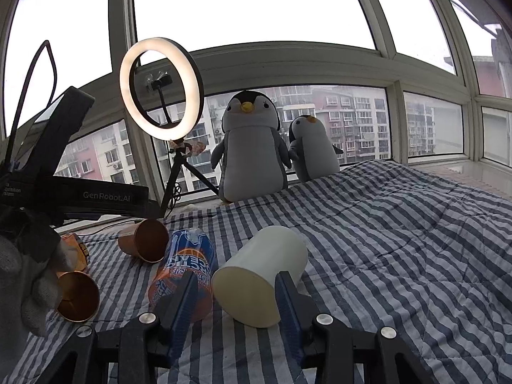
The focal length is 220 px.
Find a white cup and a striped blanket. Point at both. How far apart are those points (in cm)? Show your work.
White cup: pixel (256, 279), depth ≈ 16.9 cm
Striped blanket: pixel (395, 257), depth ≈ 22.3 cm
Gap across the image ≈ 18.8 cm
Depth gap = 22.3 - 16.9 = 5.4 cm
Distance = √(gap across the image² + depth gap²) = √(18.8² + 5.4²) = 19.6 cm
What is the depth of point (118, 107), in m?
0.498
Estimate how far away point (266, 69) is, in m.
0.491
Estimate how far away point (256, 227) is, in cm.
39.1
